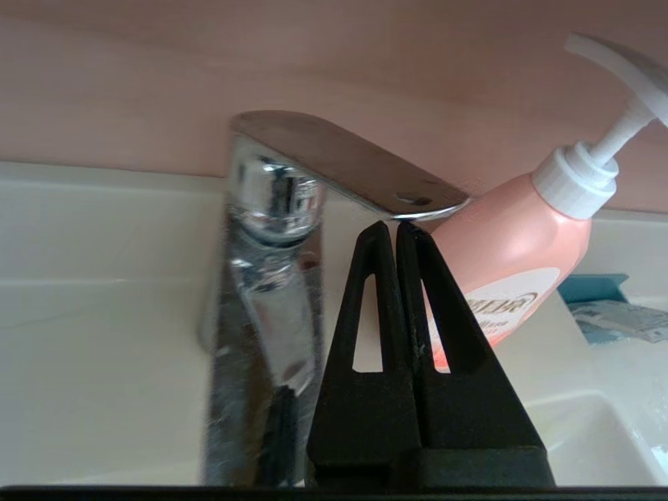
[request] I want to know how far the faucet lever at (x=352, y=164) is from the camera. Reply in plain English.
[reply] The range from the camera to the faucet lever at (x=352, y=164) is 140 mm.
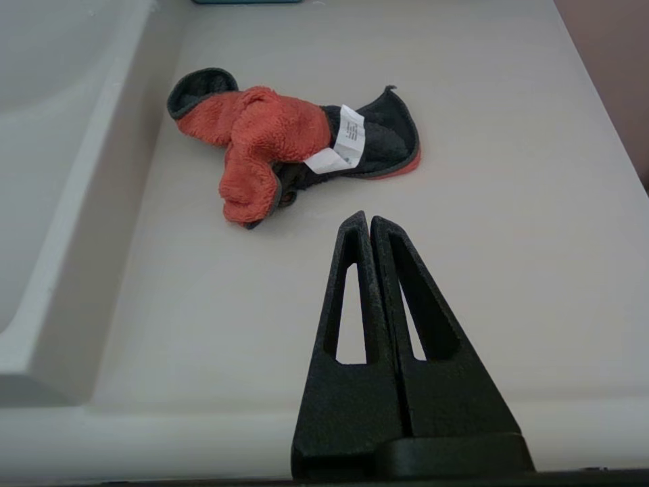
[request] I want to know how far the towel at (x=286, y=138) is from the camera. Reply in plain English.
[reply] The range from the camera to the towel at (x=286, y=138) is 281 mm.
